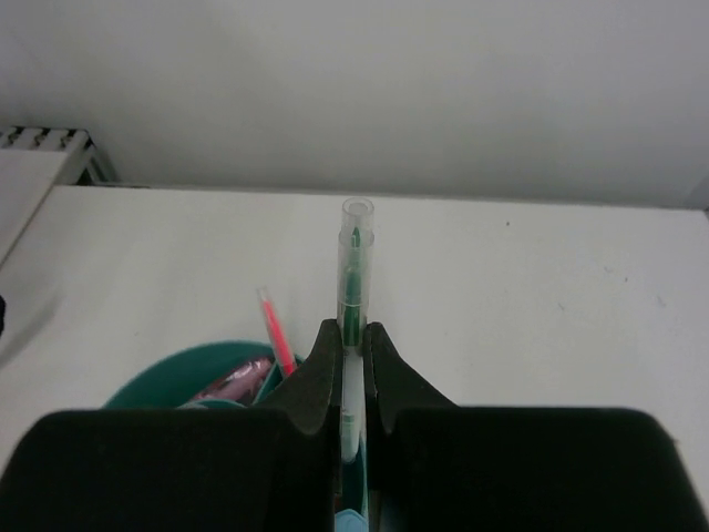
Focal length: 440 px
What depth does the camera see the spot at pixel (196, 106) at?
roughly 19.1 in
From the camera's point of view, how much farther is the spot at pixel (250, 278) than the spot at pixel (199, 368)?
roughly 5.3 in
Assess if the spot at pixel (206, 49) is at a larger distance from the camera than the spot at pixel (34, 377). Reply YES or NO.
YES
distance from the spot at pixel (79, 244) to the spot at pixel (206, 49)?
roughly 9.0 in
